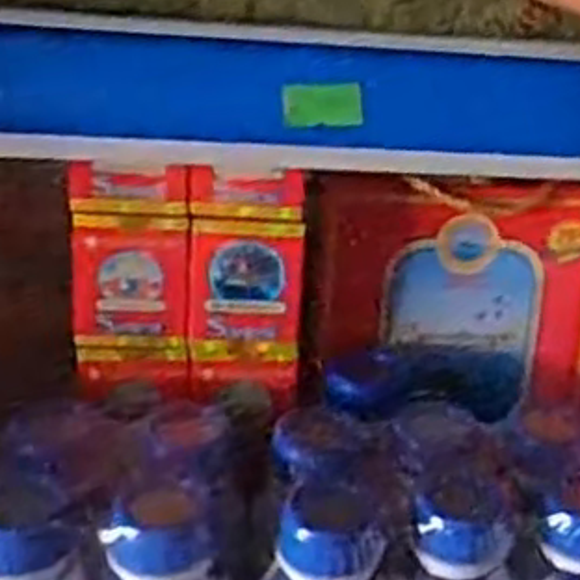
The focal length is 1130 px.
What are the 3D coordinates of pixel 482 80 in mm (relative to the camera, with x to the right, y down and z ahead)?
(55, -60, 319)

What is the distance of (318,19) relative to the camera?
1.046ft

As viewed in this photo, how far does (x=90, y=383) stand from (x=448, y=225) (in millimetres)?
202

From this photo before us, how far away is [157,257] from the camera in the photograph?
0.57 m

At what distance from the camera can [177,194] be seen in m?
0.55

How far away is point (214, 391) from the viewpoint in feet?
1.96

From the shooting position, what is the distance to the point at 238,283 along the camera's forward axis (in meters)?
0.58

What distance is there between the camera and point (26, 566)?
1.598 ft

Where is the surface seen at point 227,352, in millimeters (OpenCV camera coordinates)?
(-31, 31, 590)

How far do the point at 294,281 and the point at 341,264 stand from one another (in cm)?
4.6

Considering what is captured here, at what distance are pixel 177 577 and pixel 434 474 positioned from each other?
12.1cm

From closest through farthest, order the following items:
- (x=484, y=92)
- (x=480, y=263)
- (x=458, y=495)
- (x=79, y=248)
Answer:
(x=484, y=92)
(x=458, y=495)
(x=79, y=248)
(x=480, y=263)

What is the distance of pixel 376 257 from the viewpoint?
2.018 feet

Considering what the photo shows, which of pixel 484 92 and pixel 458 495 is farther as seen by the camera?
pixel 458 495

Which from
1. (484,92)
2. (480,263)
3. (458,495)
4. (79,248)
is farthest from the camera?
(480,263)

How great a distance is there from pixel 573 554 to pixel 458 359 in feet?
0.53

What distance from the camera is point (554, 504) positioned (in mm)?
504

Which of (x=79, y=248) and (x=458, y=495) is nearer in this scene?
(x=458, y=495)

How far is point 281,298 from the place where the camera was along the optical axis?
57.8cm

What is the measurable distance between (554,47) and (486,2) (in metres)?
0.03

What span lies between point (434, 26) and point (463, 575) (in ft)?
0.89

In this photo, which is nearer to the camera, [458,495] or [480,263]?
[458,495]

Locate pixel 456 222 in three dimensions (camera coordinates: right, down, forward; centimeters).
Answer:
(9.0, -3.7, 61.0)
